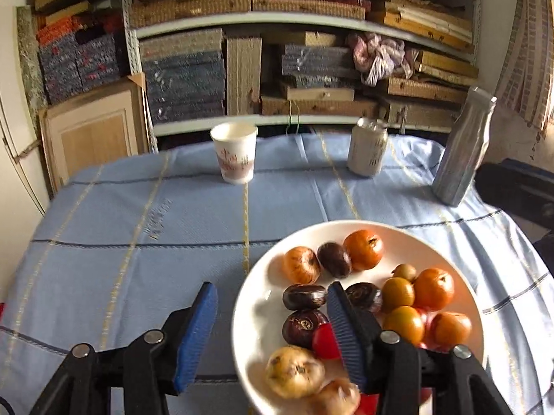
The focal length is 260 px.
the paper cup near [234, 139] ↔ the can near [368, 134] distance (cm) = 21
est. distance the metal bottle near [467, 143] to the white plate near [259, 314] (cm) = 40
the metal bottle near [467, 143] depth value (cm) = 31
width of the paper cup near [234, 139] in scene (cm) = 6
depth at the white plate near [259, 314] (cm) = 22
